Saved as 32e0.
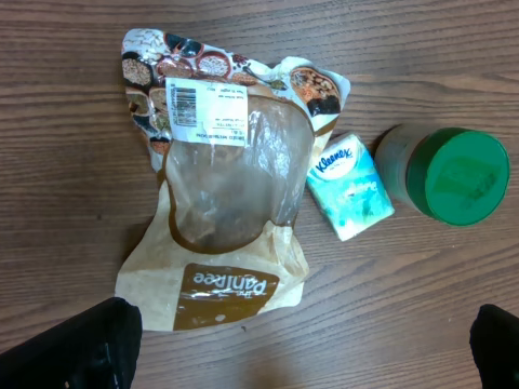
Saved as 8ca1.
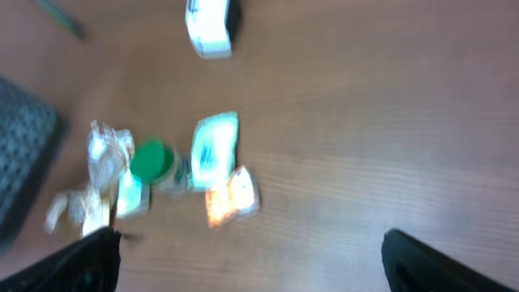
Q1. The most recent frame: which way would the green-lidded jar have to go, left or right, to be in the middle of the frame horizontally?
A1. right

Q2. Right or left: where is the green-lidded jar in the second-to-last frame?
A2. right

